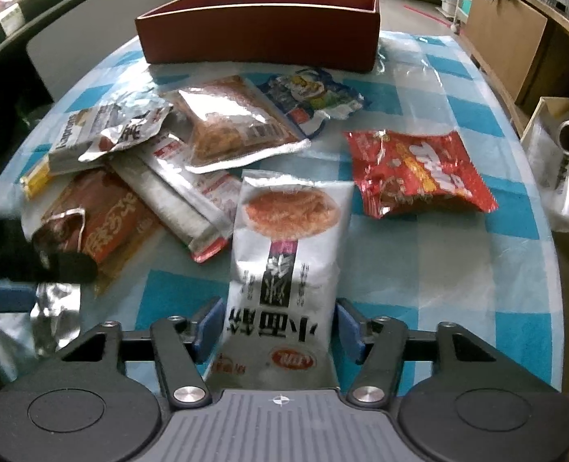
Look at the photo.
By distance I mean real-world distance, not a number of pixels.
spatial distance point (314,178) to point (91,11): 59 cm
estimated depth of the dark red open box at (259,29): 26 cm
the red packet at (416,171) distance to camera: 19 cm
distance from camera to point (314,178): 21 cm
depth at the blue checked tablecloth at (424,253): 17 cm
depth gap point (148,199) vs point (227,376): 7 cm
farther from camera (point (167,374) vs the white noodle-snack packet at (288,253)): The white noodle-snack packet at (288,253)
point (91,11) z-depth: 38 cm
